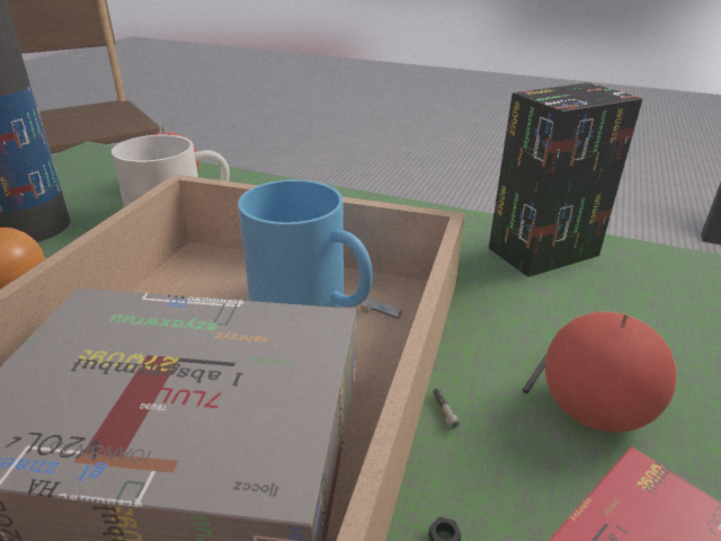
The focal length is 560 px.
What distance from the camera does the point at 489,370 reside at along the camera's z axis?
442mm

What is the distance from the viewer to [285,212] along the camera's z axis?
0.504m

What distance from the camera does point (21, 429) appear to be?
0.300m

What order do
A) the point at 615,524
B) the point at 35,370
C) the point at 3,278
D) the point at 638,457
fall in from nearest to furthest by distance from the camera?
the point at 615,524, the point at 638,457, the point at 35,370, the point at 3,278

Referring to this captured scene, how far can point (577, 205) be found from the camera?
538 millimetres

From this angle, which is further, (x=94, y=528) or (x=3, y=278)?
(x=3, y=278)

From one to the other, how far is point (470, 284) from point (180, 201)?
308mm

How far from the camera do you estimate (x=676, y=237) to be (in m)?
2.249

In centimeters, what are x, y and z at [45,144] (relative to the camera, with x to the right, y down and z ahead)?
(-33.4, -13.3, 59.3)

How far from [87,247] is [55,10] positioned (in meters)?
1.901

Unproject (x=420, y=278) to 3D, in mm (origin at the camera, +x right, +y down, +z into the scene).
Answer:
(59, 8, 546)

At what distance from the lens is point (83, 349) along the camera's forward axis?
1.167 feet

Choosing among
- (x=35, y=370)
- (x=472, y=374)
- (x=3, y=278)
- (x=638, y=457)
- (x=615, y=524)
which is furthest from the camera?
(x=3, y=278)

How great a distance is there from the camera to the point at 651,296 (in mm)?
532

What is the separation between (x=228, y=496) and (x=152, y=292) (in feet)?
0.989

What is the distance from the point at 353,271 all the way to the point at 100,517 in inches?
13.15

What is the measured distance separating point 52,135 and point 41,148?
56.68 inches

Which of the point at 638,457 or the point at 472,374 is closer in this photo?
the point at 638,457

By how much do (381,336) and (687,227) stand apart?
2302 mm

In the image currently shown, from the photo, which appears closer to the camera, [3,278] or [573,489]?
[573,489]

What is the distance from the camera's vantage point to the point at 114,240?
1.606 ft

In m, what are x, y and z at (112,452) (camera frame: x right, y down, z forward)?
(-0.128, 0.094, 0.288)

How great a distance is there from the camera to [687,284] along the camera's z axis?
551mm
